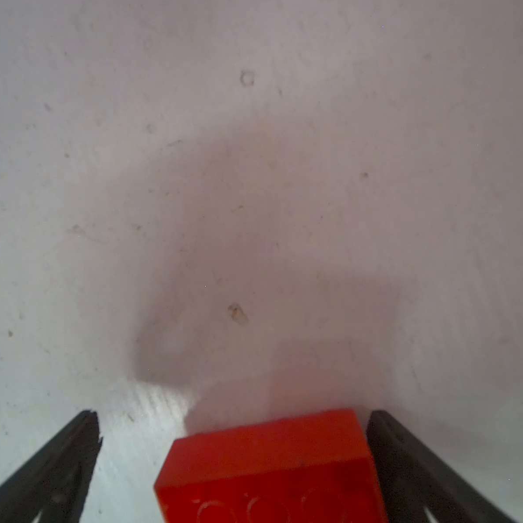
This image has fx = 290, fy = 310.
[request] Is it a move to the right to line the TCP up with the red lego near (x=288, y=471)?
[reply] yep
